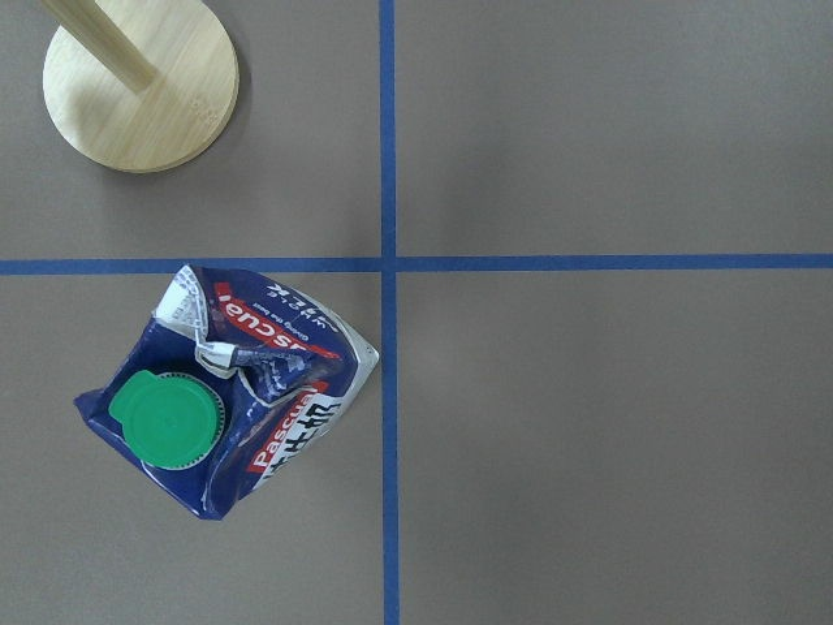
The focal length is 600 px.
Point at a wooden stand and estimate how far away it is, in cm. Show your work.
Pixel: (139, 72)
Endpoints: (43, 86), (237, 86)
Apparent span = 237 − 43 = 194 px
Real span ≈ 12.9 cm
Distance = focal length × real span ÷ apparent span = 600 × 12.9 ÷ 194 = 39.9 cm
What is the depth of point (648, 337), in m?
0.408
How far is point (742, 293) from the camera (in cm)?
41.0
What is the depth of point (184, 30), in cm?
40.1
